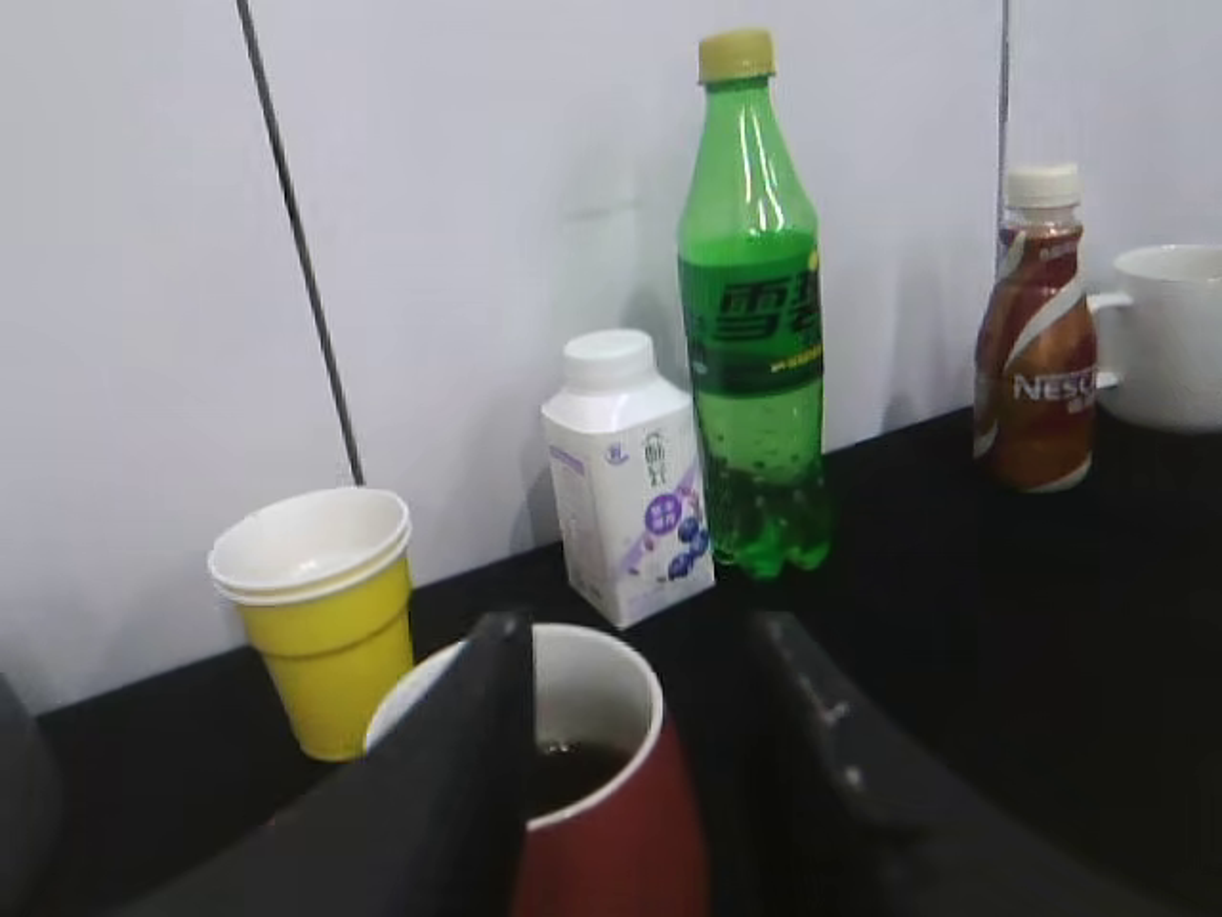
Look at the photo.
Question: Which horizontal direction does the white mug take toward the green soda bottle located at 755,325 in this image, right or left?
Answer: left

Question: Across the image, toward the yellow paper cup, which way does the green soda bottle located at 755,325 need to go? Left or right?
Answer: left

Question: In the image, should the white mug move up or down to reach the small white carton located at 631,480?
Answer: down

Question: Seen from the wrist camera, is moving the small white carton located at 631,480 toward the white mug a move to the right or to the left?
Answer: right

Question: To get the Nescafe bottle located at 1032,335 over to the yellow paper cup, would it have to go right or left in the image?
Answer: left

